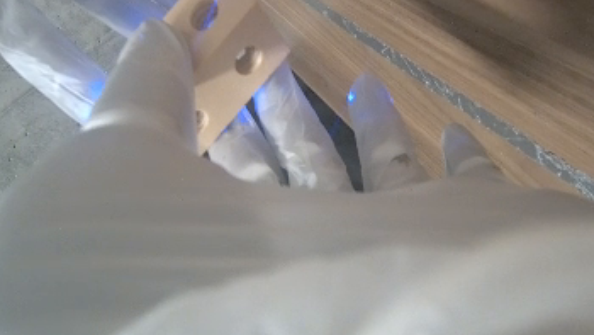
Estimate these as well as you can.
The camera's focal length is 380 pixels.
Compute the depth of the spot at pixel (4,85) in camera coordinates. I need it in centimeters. Roughly 66.1 centimeters from the viewpoint.
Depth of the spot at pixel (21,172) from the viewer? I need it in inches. It's roughly 29.7 inches from the lens.
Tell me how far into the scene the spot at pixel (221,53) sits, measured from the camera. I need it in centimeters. Maybe 12.4 centimeters.
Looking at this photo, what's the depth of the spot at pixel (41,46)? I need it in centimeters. The camera is 14.2 centimeters from the spot at pixel (41,46).
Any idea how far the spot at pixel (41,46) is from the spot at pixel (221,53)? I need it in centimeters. Around 6.9 centimeters.
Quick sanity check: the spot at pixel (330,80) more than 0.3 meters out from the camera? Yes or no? yes
